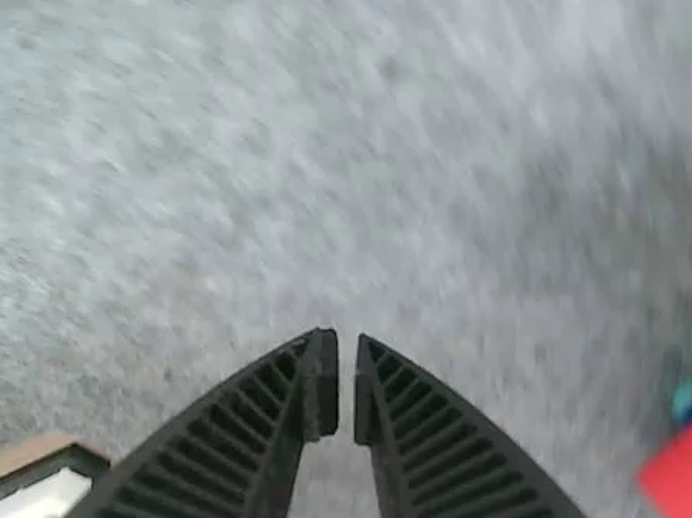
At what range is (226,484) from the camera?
3.70 inches

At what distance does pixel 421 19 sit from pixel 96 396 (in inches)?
5.93

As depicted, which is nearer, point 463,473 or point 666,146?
point 463,473

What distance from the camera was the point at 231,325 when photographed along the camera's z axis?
218 millimetres

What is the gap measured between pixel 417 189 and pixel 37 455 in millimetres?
146

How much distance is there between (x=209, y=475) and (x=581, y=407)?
170 mm

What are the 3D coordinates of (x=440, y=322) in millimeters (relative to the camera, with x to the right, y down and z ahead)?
(30, 20, 221)

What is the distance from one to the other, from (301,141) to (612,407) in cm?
13.6

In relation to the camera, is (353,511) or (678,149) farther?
(353,511)

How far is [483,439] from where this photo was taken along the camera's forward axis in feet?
0.33

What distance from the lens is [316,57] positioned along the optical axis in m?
0.19

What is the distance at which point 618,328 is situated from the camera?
0.22 meters

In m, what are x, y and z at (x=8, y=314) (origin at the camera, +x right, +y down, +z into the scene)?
(-0.100, 0.016, 0.215)

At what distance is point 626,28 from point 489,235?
0.234 feet

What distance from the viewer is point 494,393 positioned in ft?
0.75

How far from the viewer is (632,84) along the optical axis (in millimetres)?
199

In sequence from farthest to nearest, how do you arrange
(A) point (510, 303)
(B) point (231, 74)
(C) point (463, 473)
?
(A) point (510, 303), (B) point (231, 74), (C) point (463, 473)

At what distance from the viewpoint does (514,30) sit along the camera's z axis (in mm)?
193

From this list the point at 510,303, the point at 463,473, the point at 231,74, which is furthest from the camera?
the point at 510,303

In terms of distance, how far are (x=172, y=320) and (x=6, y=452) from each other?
6.9 centimetres

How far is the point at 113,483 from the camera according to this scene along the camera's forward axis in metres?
0.09

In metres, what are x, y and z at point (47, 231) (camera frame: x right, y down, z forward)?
(-0.086, -0.008, 0.207)

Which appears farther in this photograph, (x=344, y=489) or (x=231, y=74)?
(x=344, y=489)
